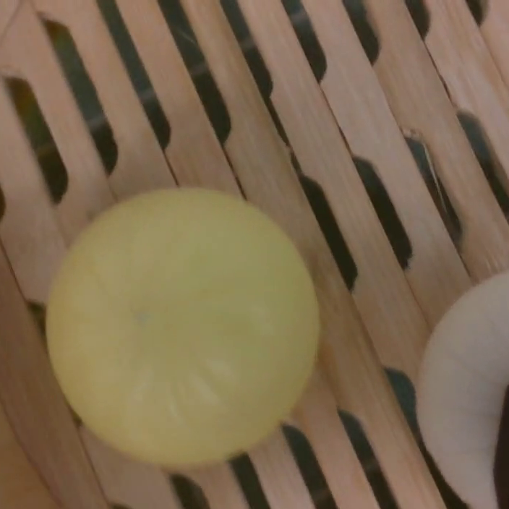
For the yellow bun seen at 182,317, the width is 2.1 inches.
